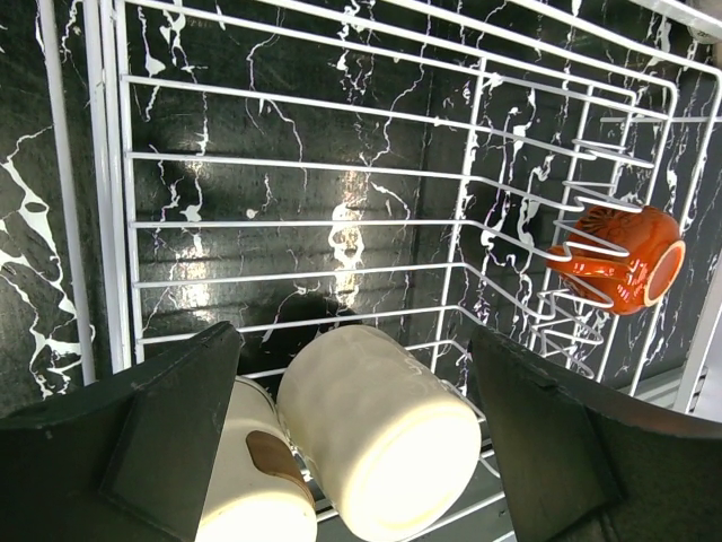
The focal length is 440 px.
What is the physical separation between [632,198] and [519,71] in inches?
8.20

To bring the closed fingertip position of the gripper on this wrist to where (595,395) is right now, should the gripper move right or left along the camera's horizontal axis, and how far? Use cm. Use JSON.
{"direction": "right", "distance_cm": 4.8}

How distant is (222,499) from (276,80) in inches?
7.80

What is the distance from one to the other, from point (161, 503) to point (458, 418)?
0.151 meters

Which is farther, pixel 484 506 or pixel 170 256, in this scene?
pixel 484 506

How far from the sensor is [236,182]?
0.234 m

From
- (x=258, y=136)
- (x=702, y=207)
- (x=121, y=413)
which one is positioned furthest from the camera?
(x=702, y=207)

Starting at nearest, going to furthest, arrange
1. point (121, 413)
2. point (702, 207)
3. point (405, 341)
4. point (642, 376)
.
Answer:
point (121, 413), point (405, 341), point (702, 207), point (642, 376)

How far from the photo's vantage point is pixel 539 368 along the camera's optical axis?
0.102 m

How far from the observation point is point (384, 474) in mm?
197

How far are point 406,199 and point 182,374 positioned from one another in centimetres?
21.9

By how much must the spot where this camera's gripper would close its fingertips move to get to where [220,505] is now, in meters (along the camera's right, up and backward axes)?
(-0.052, -0.068, -0.016)

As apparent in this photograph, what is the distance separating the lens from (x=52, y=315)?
0.208 m

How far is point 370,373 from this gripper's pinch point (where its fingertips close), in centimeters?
7.7

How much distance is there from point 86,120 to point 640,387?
652 millimetres

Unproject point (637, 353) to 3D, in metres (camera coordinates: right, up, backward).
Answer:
(0.338, -0.097, -0.535)

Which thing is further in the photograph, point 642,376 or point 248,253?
point 642,376

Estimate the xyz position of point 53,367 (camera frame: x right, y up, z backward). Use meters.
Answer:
(-0.152, -0.045, -0.214)

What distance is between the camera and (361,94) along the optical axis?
10.06 inches

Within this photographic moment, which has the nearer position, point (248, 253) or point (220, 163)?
point (220, 163)

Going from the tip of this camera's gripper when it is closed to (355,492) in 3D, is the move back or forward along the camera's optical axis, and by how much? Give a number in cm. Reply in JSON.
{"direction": "forward", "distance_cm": 4.5}

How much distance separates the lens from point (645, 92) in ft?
1.291

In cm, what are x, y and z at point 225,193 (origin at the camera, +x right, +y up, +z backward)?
(-7.3, 4.3, -23.2)

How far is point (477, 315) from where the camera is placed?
1.189 ft

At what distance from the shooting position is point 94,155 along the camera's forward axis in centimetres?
19.7

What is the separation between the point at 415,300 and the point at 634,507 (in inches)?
10.21

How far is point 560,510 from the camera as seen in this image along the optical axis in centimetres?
8.6
